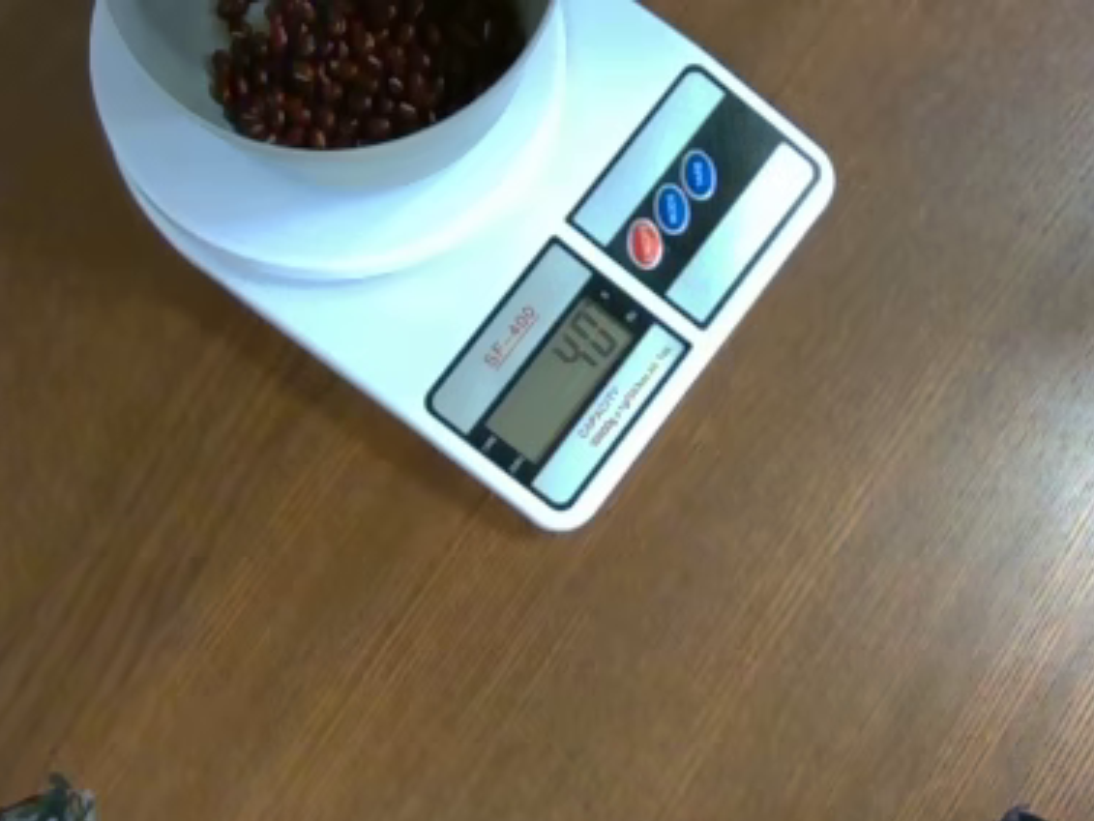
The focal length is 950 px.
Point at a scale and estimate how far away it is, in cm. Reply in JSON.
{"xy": [520, 291], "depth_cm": 29.2}
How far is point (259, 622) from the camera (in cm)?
30.0
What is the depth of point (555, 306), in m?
0.293
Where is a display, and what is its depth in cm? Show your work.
Location: (570, 364)
Opposite edges: (509, 445), (608, 317)
Apparent size = √((608 − 509)² + (445 − 317)²) = 162 px
Physical size ≈ 5.1 cm
Distance from the camera = focal length × physical size ÷ apparent size = 950 × 5.1 ÷ 162 = 29.9 cm
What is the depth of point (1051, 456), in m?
0.311
